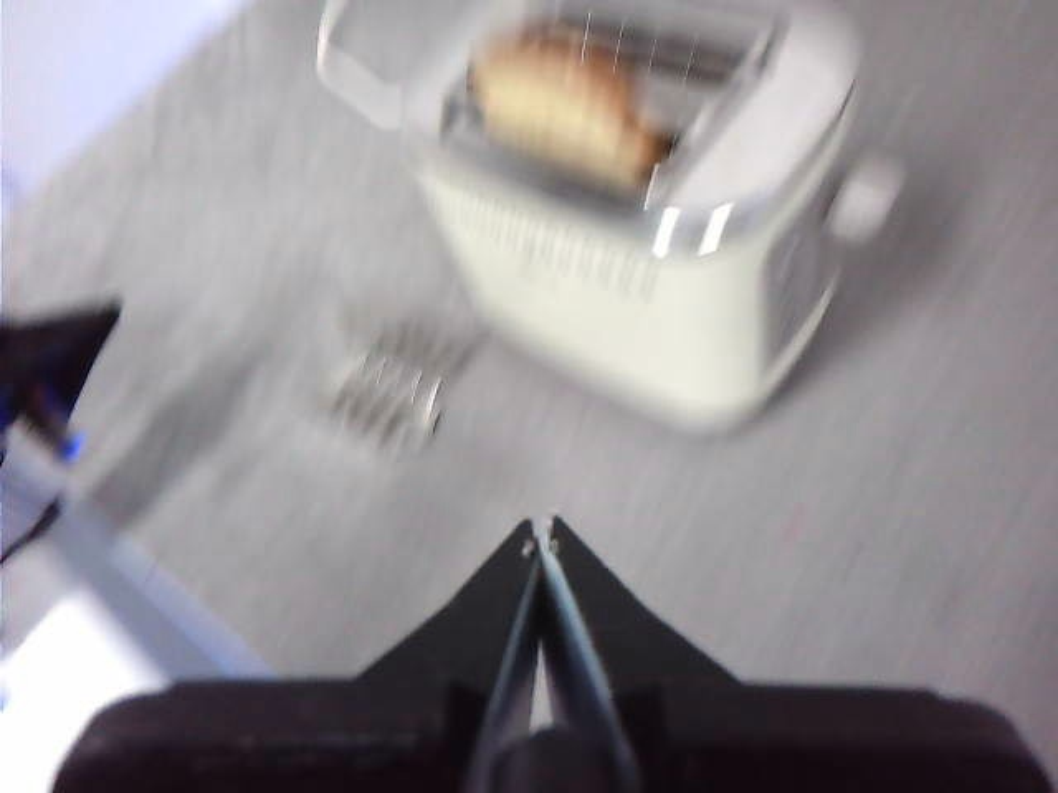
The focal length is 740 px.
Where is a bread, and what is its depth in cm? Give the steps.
Position in the image: (552, 94)
Endpoints: (475, 63), (665, 143)
Span in pixels = √((665 - 475)² + (143 - 63)²) = 206 px
Real span ≈ 10.9 cm
Depth = focal length · real span / span in pixels = 740 · 10.9 / 206 = 39.2 cm
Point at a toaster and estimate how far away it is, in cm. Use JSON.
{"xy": [678, 289], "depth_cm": 38.0}
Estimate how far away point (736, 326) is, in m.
0.40
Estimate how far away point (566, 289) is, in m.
0.45
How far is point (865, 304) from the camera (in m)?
0.52
